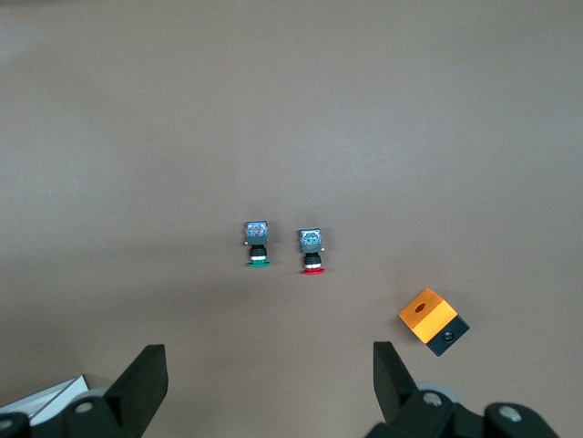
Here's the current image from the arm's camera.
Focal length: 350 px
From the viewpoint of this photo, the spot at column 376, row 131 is 23.9 inches away.
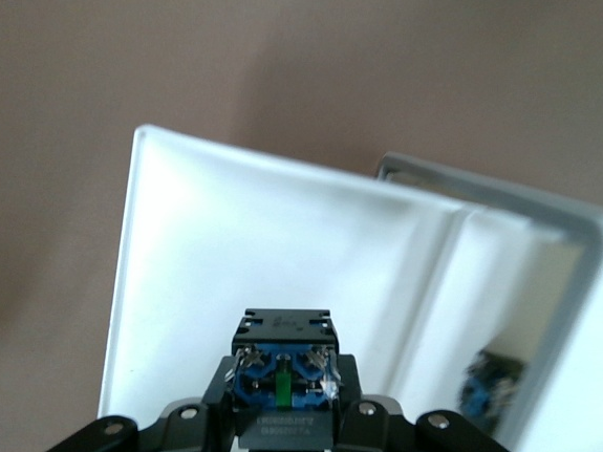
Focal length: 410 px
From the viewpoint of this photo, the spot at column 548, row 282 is 8.1 inches away.
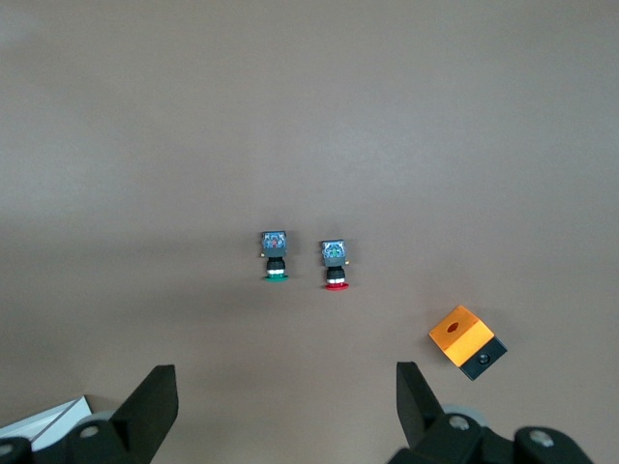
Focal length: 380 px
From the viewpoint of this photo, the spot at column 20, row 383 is 24.8 inches away.
